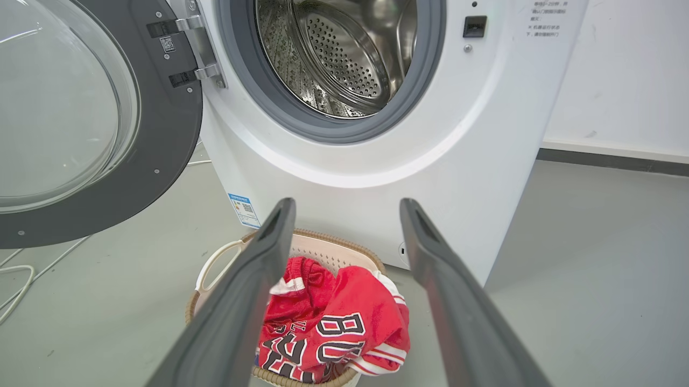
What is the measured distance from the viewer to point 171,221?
2.759ft

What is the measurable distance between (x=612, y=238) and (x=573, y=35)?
2.063 feet

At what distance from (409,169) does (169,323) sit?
1.953 ft

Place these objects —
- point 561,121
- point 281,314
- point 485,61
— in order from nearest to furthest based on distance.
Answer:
point 485,61, point 281,314, point 561,121

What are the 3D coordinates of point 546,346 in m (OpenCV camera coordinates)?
(0.365, 0.279, 0.455)

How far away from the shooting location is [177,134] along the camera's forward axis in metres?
0.451

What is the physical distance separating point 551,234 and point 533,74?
1.776 ft

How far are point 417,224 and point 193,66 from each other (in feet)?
1.588

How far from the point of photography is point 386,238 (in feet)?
1.753

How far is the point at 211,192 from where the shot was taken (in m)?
0.942

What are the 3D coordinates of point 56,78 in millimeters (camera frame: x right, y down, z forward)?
(-368, -145, 322)

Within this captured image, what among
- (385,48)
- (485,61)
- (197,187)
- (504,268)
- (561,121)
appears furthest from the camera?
(197,187)

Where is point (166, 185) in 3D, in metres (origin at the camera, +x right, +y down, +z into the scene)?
(-0.318, -0.010, 0.475)

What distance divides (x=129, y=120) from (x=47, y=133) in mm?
99

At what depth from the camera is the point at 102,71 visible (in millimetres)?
346

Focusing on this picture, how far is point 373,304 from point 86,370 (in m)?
0.609

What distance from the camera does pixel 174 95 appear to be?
1.392 feet

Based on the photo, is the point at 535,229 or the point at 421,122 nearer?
the point at 421,122

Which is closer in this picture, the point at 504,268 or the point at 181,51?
the point at 181,51

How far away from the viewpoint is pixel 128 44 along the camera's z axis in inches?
14.09

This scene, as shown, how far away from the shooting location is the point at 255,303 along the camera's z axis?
0.072 metres

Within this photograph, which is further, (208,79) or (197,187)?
(197,187)

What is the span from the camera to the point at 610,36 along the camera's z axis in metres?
0.641
